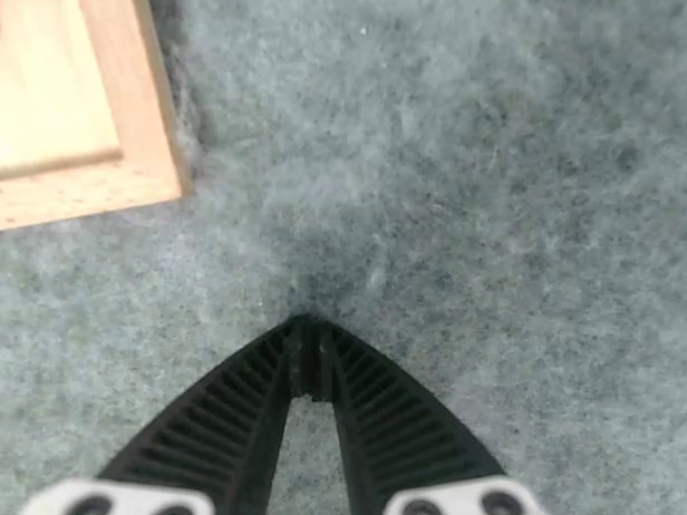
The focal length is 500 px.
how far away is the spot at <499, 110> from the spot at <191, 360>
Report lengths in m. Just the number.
0.091
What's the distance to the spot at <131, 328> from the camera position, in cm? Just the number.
12.0
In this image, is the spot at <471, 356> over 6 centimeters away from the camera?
Yes.
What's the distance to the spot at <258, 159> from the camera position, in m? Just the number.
0.109
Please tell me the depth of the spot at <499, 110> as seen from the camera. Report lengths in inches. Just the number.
4.2
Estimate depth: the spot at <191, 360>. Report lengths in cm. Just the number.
12.2
